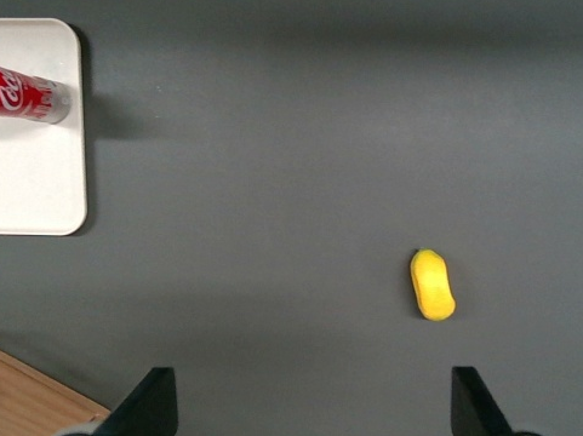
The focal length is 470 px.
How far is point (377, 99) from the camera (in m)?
0.569
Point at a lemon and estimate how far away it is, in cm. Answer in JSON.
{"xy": [432, 284], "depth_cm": 54.2}
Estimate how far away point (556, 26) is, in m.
0.554
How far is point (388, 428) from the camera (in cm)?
61.0
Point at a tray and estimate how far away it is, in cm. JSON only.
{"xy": [17, 184], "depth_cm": 59.1}
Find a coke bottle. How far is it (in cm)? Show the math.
Location: (5, 90)
Opposite edges: (1, 115), (9, 69)
Size in pixels = sqrt((9 - 1)^2 + (115 - 69)^2) = 47 px
Actual size: about 4.8 cm
Distance from the camera = focal length * actual size / size in pixels = 470 * 4.8 / 47 = 48.0 cm
